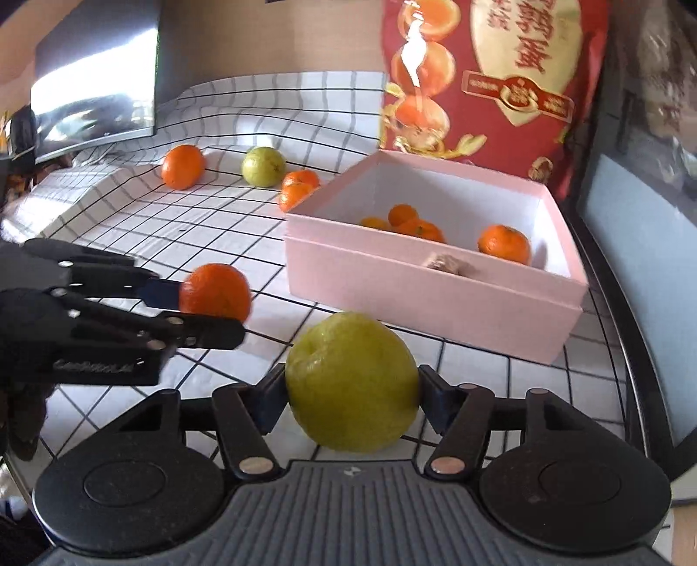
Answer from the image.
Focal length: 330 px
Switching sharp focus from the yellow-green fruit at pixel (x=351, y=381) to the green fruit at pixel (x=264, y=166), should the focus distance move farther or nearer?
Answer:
farther
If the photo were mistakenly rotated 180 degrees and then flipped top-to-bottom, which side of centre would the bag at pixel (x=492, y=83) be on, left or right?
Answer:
left
